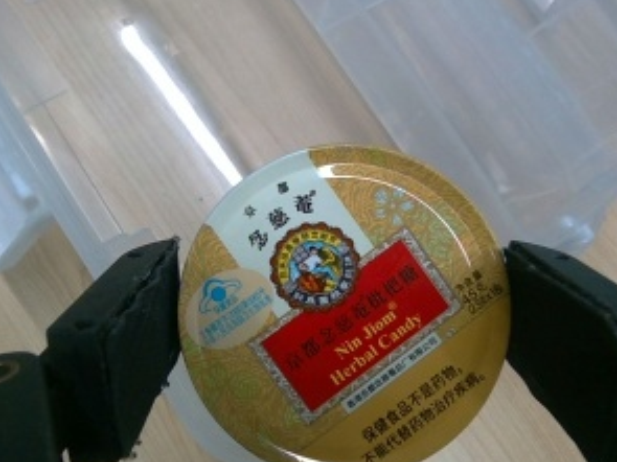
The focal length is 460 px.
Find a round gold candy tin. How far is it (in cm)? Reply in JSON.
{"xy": [346, 302], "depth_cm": 8.5}
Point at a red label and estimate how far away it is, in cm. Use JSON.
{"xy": [333, 343], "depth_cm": 8.5}
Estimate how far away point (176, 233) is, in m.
0.255
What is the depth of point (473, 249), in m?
0.087
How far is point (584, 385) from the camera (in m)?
0.070
